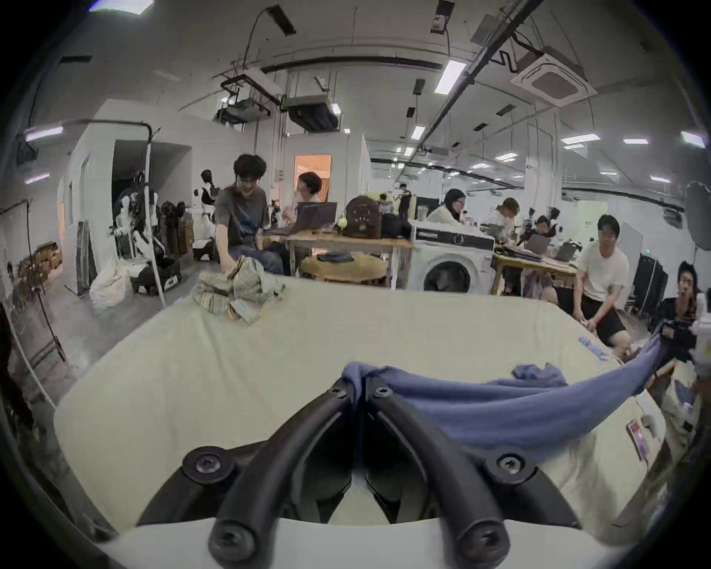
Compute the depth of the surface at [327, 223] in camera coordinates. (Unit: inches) Depth: 61.7 inches.
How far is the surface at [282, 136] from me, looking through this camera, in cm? Close to 494.0 centimeters.
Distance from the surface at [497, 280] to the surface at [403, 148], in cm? Estimated: 705.3 centimeters.
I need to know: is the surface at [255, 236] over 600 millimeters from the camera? Yes
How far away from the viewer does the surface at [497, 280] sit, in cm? Its depth is about 134.1 centimeters.
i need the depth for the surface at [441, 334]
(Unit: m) Depth: 0.642 meters.
